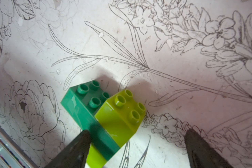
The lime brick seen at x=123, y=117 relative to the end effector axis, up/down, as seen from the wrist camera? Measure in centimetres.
Up: 1.8 cm.

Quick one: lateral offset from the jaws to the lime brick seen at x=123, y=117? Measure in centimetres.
Left: 1.1 cm.

